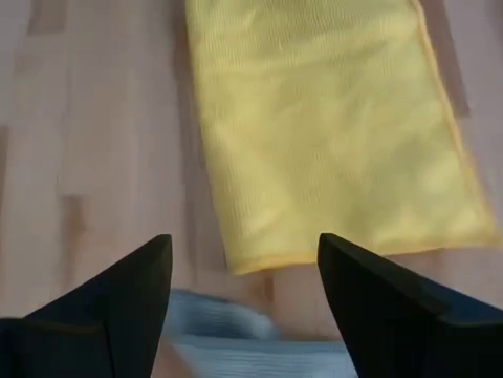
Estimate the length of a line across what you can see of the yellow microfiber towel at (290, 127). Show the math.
True size ≈ 15.3 cm
Opposite edges: (203, 137), (450, 110)
Size in the image = √((450 − 203)² + (137 − 110)²) = 248 px
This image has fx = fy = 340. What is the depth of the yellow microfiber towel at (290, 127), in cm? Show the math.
Distance = focal length × true size ÷ size in the image = 340 × 15.3 ÷ 248 = 21.0 cm
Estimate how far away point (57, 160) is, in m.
0.230
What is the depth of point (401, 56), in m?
0.216
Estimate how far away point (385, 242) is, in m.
0.191
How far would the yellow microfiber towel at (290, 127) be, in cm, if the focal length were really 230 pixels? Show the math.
Distance = focal length × true size ÷ size in the image = 230 × 15.3 ÷ 248 = 14.2 cm
